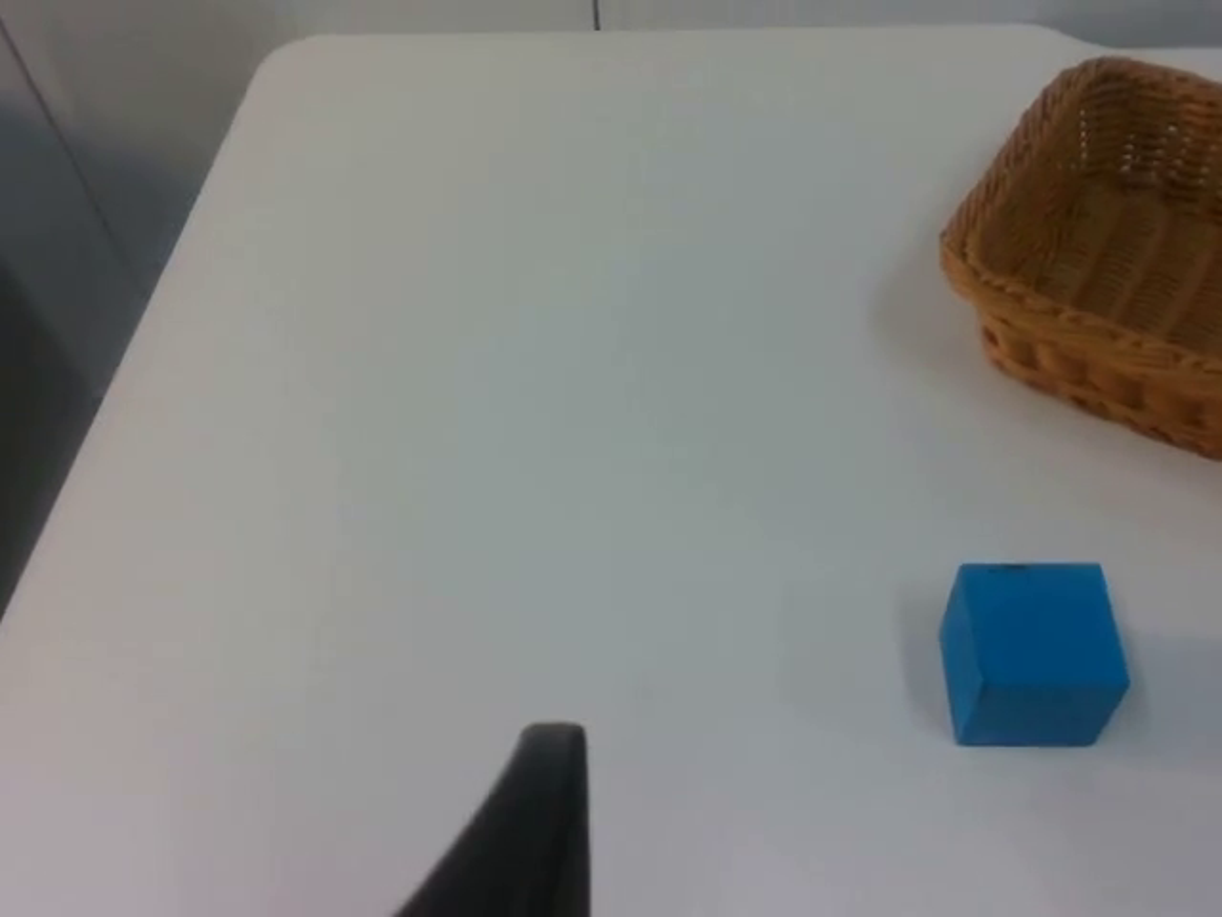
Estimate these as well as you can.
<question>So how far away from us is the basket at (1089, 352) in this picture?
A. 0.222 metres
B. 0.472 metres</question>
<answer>B.</answer>
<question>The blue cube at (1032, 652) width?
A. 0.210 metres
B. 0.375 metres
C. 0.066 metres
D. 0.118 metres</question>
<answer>C.</answer>
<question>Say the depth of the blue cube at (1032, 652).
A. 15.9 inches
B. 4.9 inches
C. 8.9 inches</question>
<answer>A.</answer>
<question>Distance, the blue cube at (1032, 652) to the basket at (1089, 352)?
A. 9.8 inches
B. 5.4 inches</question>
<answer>B.</answer>
